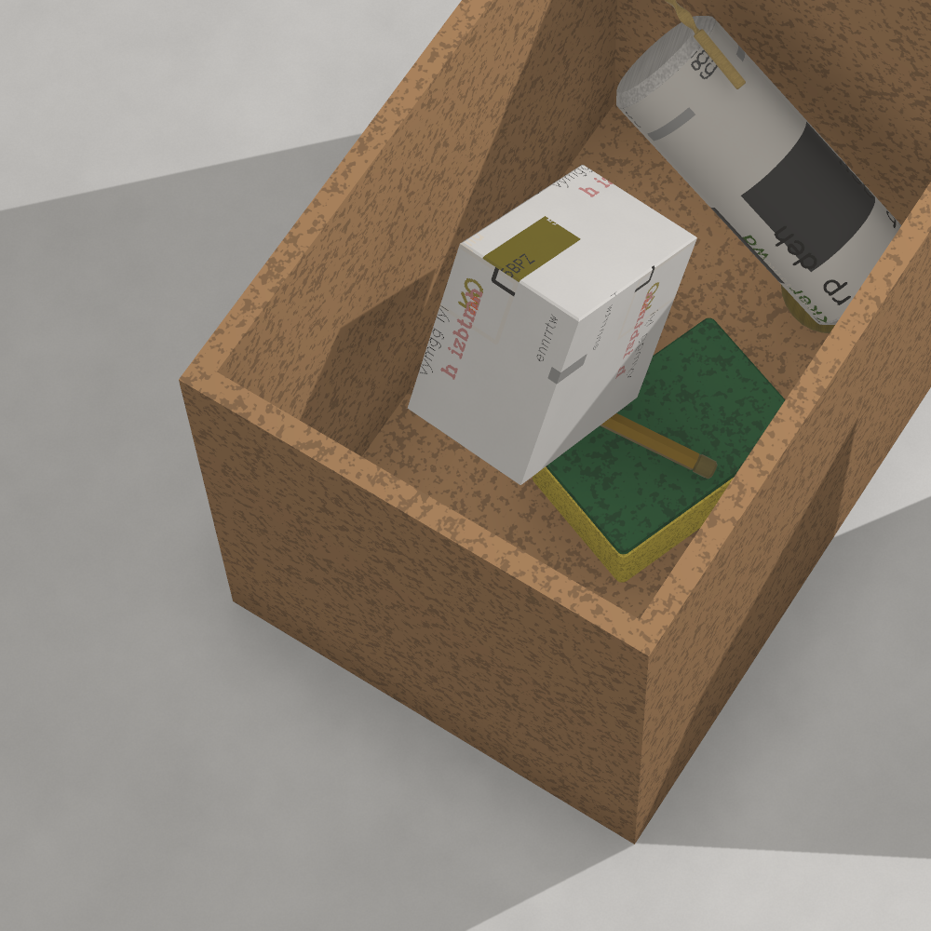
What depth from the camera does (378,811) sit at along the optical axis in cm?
135.2

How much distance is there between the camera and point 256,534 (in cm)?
129.2

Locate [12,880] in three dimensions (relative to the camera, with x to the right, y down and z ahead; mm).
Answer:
(-186, 170, 1344)

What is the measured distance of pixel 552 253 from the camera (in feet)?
4.178

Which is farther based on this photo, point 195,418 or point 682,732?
point 682,732

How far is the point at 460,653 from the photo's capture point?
4.151ft

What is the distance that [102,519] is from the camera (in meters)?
1.408

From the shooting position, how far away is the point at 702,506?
4.504 ft

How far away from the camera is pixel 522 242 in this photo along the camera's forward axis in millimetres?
1274

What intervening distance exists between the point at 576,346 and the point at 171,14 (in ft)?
1.134

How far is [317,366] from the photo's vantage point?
1293 millimetres

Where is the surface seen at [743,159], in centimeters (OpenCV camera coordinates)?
(11.2, -12.4, 132.6)

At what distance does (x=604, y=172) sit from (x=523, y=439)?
219mm

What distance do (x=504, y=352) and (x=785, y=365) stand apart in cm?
19.5

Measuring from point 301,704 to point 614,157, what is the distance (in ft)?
0.954

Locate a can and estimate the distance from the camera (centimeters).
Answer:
[759,168], 132.8 centimeters

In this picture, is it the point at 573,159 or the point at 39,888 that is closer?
the point at 39,888

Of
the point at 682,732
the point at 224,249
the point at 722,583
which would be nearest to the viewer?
the point at 722,583
